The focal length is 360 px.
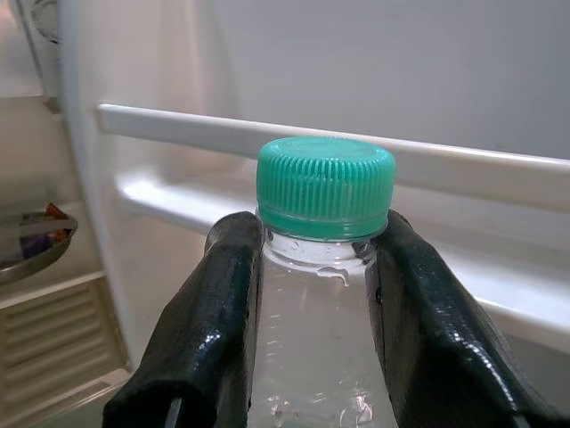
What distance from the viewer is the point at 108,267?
0.718ft

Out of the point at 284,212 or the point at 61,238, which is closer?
the point at 284,212

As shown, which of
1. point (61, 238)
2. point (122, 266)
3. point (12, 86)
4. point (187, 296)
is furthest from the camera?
point (61, 238)

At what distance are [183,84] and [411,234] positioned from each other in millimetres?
170

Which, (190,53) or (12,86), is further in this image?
(12,86)

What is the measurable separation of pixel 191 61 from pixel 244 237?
0.159m

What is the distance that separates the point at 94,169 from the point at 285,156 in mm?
157

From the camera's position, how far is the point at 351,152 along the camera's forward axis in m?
0.078

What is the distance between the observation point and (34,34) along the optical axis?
30.8cm

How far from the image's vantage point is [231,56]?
7.76 inches

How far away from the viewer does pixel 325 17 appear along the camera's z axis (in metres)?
0.160

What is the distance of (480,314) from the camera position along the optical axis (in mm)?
64

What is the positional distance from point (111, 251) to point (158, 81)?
103 millimetres

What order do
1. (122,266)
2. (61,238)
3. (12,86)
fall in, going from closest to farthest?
1. (122,266)
2. (12,86)
3. (61,238)

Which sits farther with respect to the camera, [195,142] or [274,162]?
[195,142]

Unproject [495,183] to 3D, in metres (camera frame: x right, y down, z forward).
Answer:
(0.050, -0.006, 0.086)

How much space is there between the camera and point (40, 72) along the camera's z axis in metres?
0.318

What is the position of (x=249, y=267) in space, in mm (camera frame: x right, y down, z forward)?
(-7, 11, 71)

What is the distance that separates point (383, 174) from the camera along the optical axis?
7.5cm

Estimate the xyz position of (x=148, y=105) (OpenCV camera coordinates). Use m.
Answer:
(-0.076, -0.057, 0.199)

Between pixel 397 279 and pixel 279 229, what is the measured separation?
26mm

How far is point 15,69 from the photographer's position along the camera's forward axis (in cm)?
30.9

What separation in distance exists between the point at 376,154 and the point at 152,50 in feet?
0.536
